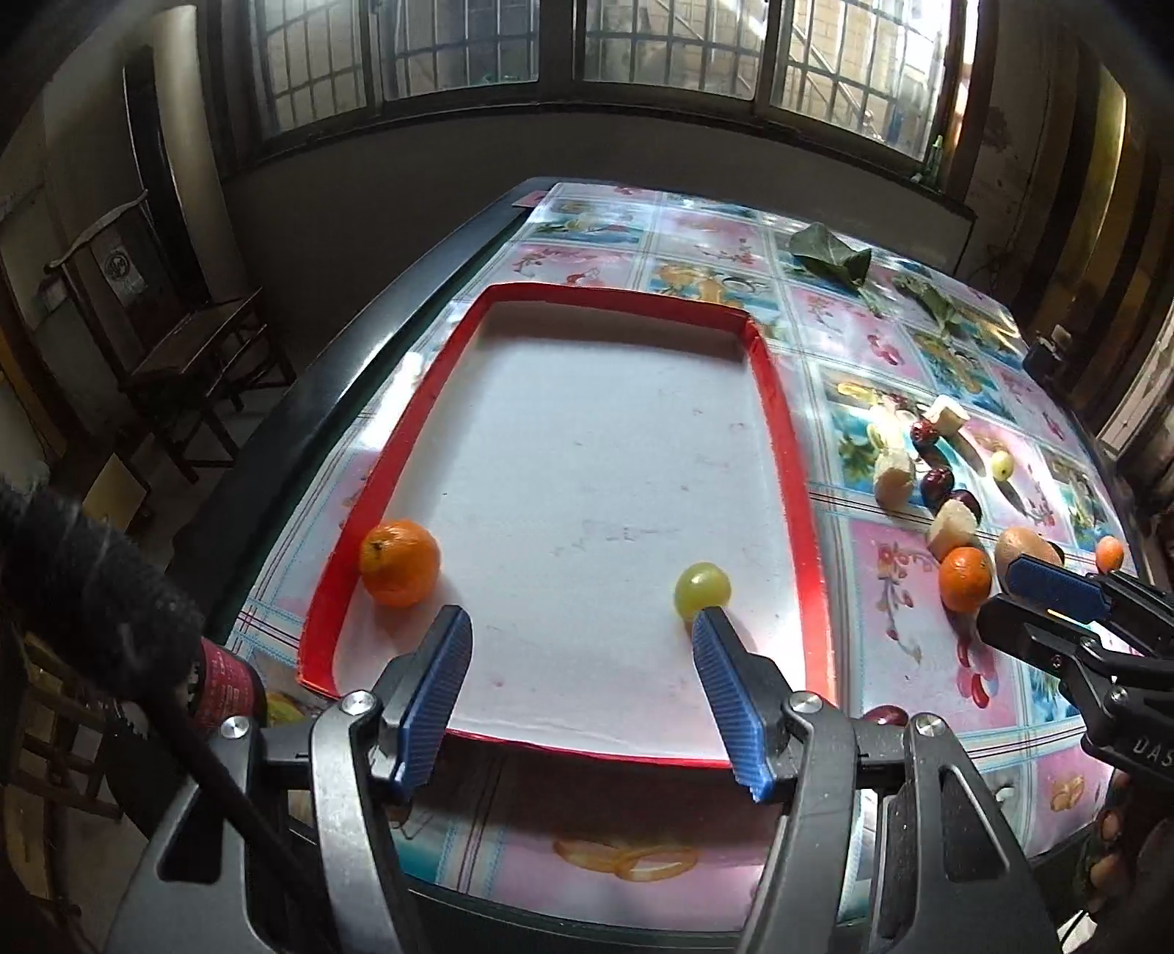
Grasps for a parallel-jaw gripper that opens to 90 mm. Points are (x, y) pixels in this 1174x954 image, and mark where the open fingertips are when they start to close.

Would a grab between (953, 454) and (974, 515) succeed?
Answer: No

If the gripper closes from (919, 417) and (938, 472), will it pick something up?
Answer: Yes

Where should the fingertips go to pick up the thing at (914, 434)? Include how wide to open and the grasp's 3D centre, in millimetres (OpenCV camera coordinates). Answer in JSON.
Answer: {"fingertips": [[910, 423], [928, 456]], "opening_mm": 34, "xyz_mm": [248, -42, 264]}

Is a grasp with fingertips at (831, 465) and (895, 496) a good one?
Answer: No

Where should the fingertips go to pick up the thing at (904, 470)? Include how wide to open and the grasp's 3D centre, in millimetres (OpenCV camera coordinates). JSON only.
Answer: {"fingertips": [[857, 467], [916, 495]], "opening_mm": 47, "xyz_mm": [190, -9, 235]}

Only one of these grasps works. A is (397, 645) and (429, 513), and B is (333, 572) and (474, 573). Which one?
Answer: A

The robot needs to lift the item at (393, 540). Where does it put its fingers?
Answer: [[390, 641], [423, 515]]

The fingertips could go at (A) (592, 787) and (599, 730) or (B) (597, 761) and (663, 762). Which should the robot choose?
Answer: A

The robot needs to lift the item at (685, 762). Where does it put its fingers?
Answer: [[579, 787], [588, 726]]

